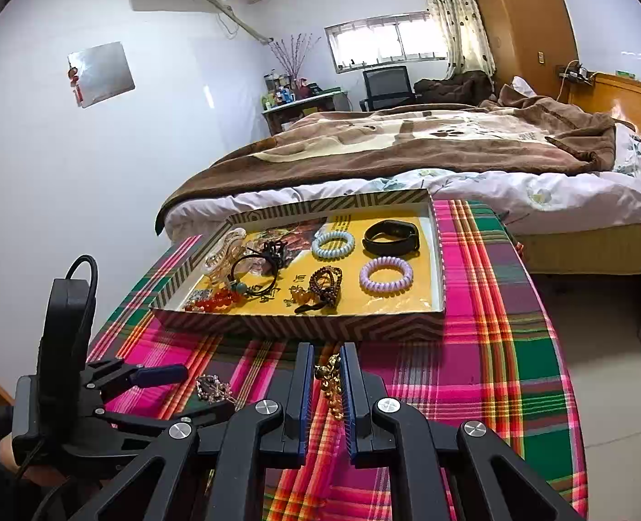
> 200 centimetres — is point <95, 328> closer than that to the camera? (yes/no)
yes
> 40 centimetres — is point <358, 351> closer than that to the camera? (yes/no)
yes
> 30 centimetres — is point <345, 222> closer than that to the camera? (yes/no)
no
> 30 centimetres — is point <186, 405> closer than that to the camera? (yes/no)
yes
